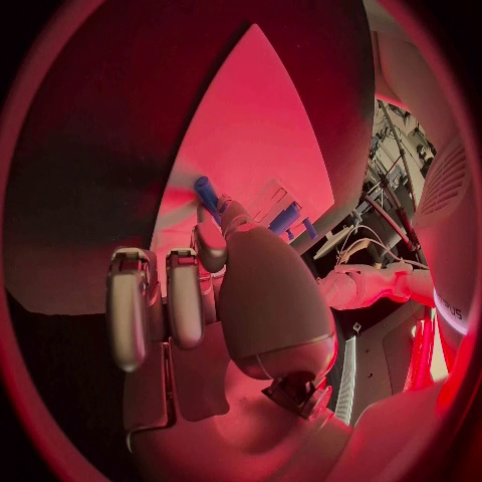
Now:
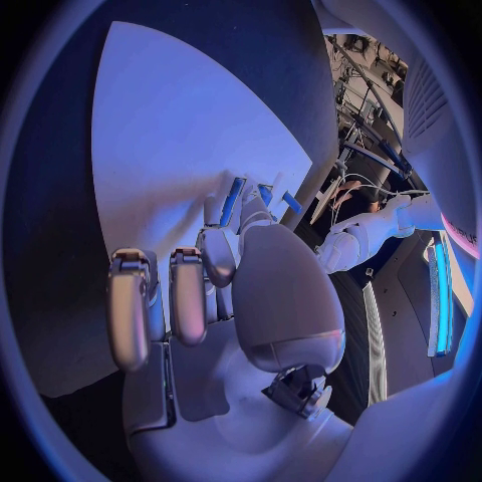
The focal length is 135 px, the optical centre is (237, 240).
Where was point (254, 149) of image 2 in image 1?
[298, 171]
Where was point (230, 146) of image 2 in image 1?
[284, 161]
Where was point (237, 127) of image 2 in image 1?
[294, 150]
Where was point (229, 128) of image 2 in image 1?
[289, 148]
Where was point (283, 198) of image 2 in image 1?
[303, 222]
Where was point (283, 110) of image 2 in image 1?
[327, 151]
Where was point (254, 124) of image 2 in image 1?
[305, 153]
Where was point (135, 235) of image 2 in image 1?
[191, 192]
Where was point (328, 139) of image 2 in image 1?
[353, 187]
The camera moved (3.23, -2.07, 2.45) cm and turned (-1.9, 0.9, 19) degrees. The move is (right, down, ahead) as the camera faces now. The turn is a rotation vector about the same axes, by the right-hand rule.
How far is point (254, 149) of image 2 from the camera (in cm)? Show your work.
Same point in image 1: (298, 171)
Lens distortion: too large to triangulate
Depth by eye ≈ 14.1 cm
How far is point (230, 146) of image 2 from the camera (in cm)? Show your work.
Same point in image 1: (284, 161)
Lens distortion: too large to triangulate
Depth by eye ≈ 11.8 cm
